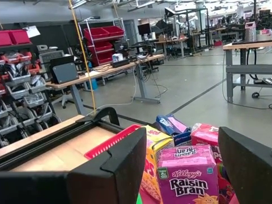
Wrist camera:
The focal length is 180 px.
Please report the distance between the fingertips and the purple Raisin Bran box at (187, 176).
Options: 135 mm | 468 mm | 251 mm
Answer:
135 mm
